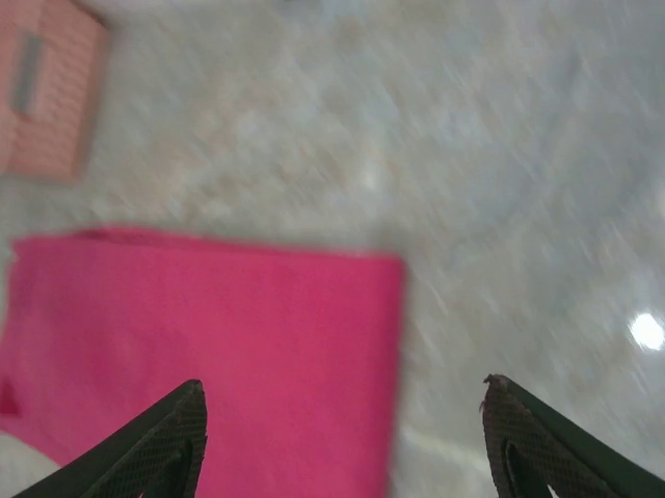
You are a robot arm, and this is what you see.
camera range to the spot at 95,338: 40.9 cm
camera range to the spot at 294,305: 31.0 cm
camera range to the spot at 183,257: 37.1 cm
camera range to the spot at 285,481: 28.5 cm
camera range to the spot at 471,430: 25.4 cm
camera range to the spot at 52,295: 44.9 cm
